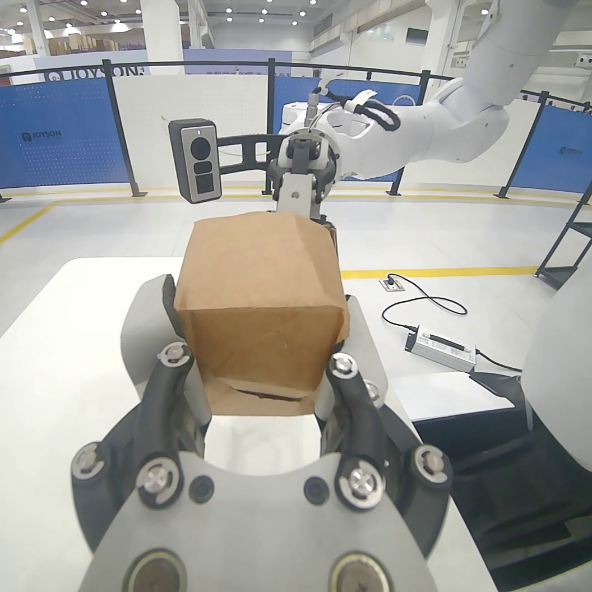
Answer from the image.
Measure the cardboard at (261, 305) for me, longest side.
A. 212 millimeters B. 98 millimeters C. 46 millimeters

B.

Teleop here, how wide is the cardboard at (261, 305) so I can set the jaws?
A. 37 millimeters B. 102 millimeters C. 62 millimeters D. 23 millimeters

C.

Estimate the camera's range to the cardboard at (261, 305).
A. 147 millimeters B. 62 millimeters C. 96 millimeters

C.

